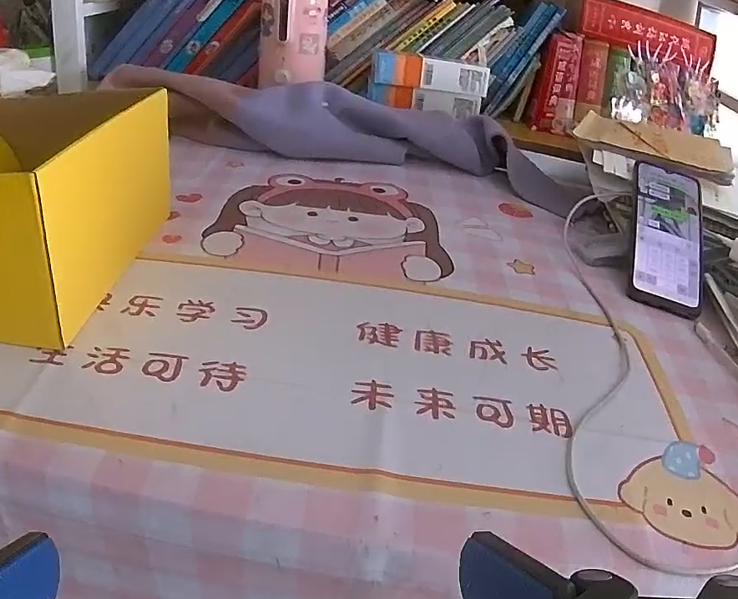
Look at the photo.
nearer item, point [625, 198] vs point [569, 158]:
Point [625, 198].
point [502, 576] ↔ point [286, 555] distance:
0.192m.
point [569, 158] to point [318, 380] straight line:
0.569m.
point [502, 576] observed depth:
0.104m.
